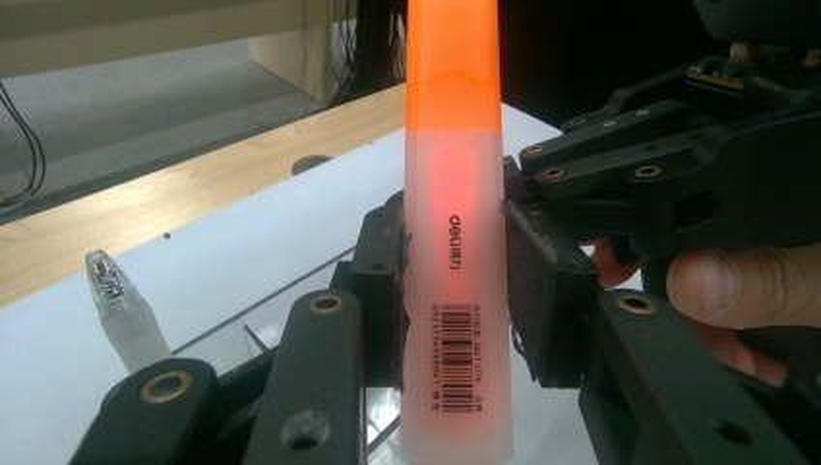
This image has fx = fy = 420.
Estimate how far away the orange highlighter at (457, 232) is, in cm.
9.0
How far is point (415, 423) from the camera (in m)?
0.09
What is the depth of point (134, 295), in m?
0.11
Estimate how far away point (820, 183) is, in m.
0.09
